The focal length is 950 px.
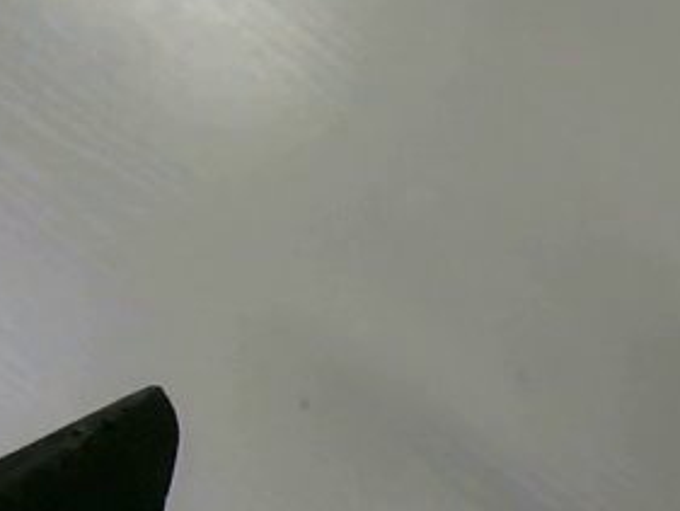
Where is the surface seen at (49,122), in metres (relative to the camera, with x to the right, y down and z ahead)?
(-0.086, -0.040, 0.305)

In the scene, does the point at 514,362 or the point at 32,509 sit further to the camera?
the point at 514,362

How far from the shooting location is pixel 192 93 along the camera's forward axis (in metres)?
0.302

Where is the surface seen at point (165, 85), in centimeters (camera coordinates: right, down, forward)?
(-5.2, -5.1, 30.2)

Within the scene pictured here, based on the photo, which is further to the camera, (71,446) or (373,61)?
(373,61)

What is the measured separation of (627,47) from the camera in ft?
0.969

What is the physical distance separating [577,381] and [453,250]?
0.198 ft

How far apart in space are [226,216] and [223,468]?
0.082 metres

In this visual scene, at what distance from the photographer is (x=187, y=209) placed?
30.6 cm

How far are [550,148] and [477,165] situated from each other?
24 mm

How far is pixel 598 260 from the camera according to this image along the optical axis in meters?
0.304

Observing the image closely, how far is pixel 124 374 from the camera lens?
1.027ft

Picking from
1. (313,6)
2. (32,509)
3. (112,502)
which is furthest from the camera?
(313,6)

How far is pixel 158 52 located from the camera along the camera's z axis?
11.85 inches

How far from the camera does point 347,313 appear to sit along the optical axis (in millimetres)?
308

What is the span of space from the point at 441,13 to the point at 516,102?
0.119ft

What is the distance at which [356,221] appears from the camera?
12.00 inches

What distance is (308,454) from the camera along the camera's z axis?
1.031 feet

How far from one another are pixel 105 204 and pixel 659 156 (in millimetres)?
176

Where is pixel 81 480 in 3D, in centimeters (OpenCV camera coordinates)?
(-3.1, 2.7, 12.0)

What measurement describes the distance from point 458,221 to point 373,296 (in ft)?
0.119

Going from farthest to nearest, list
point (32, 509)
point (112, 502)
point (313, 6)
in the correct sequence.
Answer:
point (313, 6) > point (112, 502) > point (32, 509)
